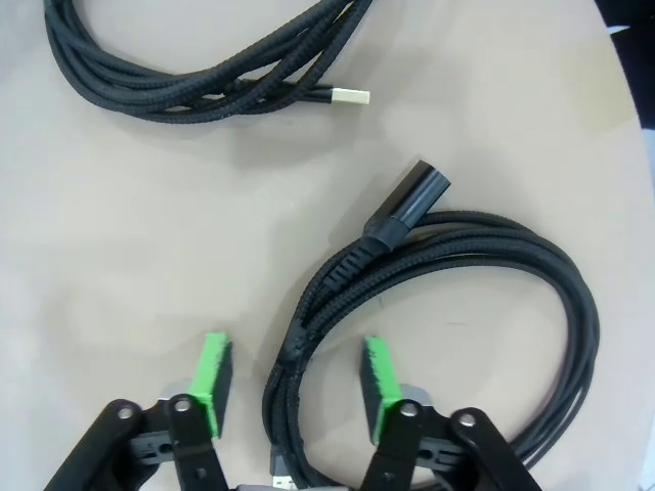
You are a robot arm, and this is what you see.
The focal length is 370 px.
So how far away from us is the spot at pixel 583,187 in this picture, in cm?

Somewhere near 13.6 centimetres.

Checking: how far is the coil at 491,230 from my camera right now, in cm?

Estimated at 13.1 centimetres.

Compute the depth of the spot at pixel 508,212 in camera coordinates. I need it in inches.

I'd say 5.4 inches.

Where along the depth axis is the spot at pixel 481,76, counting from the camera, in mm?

123 millimetres from the camera.

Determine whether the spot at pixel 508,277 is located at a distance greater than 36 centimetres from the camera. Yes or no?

No

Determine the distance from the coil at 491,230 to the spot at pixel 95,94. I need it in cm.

Around 15.6 centimetres.

